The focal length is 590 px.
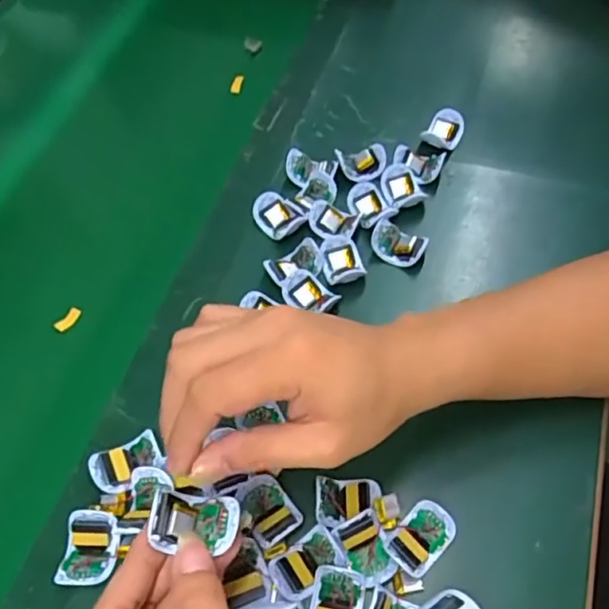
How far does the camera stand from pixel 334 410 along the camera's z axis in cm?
28.0

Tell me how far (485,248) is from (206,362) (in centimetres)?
27.9

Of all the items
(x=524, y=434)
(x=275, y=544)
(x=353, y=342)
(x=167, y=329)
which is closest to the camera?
(x=353, y=342)

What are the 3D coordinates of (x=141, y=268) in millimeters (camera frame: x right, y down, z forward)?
(-230, -46, 914)

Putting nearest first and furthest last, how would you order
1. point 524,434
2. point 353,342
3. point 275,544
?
point 353,342, point 275,544, point 524,434

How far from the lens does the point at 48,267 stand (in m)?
0.904

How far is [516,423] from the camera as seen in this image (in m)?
0.390

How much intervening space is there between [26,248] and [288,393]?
733 millimetres

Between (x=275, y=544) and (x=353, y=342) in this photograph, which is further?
(x=275, y=544)

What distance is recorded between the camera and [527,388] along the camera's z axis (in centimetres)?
35.0

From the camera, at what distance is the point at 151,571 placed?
27.5 cm

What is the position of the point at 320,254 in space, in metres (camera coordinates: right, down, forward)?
(0.015, -0.035, 0.464)

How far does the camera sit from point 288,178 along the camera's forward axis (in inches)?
20.70

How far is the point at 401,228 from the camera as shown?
49.0 centimetres

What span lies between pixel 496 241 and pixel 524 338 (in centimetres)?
15.9

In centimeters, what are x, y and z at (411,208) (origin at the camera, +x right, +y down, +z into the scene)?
(9.3, -7.8, 49.8)

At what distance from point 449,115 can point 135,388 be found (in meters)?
0.354

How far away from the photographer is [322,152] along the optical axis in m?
0.540

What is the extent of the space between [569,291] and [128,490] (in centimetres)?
30.4

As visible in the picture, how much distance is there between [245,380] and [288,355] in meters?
0.022

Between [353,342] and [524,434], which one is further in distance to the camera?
[524,434]

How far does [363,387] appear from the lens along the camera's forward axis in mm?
286
